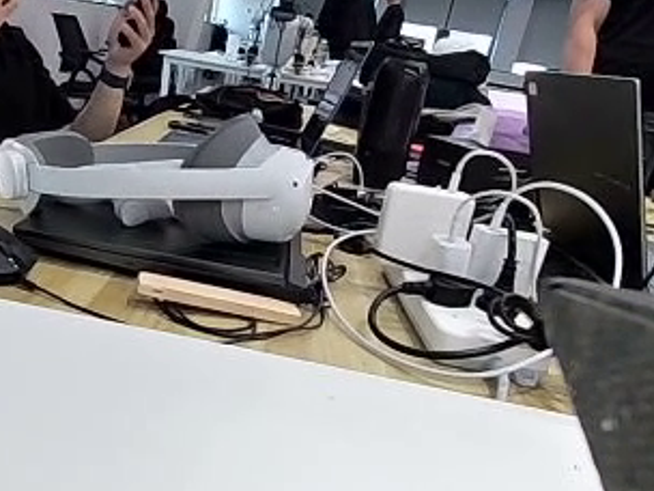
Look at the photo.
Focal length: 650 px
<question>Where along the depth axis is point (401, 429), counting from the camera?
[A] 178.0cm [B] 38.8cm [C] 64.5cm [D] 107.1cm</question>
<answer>B</answer>
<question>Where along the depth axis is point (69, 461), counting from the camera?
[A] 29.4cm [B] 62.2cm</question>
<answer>A</answer>
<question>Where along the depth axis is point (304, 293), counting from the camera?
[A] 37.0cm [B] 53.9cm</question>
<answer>B</answer>
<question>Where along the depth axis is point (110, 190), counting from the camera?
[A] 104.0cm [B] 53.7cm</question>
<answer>B</answer>
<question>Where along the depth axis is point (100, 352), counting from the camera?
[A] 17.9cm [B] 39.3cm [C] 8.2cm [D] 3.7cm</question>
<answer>B</answer>
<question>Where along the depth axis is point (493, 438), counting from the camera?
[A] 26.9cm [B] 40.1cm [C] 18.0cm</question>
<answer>B</answer>
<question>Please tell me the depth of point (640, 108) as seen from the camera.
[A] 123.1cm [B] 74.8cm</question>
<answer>B</answer>
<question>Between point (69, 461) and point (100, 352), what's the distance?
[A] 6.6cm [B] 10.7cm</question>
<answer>B</answer>
